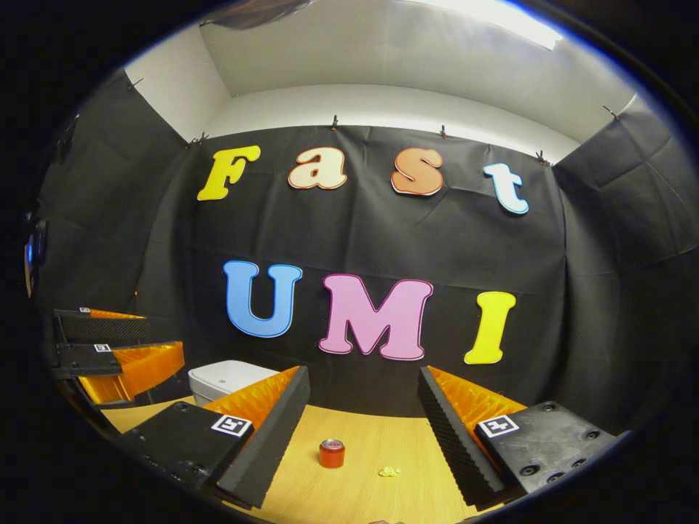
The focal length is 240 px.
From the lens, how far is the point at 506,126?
1.009 metres

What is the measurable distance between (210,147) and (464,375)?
1.735 m

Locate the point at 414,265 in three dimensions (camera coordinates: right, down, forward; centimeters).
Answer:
(22.7, 1.2, 79.3)

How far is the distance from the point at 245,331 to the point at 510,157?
5.210ft

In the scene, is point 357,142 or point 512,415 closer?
point 512,415

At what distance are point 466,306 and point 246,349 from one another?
87.1cm

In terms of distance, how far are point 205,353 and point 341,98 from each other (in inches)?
67.82

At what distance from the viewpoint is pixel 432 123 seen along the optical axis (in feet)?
3.353

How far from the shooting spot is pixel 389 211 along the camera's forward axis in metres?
0.854

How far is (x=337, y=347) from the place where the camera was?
2.569ft

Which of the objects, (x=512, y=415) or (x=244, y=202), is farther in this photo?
(x=244, y=202)

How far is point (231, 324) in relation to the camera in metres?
0.837

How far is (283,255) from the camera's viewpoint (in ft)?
2.774

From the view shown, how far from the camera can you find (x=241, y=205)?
35.03 inches

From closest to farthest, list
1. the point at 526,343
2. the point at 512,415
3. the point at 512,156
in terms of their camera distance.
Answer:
the point at 512,415 → the point at 526,343 → the point at 512,156

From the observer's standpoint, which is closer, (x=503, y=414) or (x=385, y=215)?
(x=503, y=414)

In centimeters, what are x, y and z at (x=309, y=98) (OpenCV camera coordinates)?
(-26.0, -116.1, 110.1)

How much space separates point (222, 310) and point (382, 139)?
1123 millimetres

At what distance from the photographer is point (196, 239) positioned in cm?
88.8

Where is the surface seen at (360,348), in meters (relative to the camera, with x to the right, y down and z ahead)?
(0.038, 0.349, 0.775)

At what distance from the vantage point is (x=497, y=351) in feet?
2.334

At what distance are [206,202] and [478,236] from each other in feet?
3.864

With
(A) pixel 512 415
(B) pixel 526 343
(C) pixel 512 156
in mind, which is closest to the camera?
(A) pixel 512 415
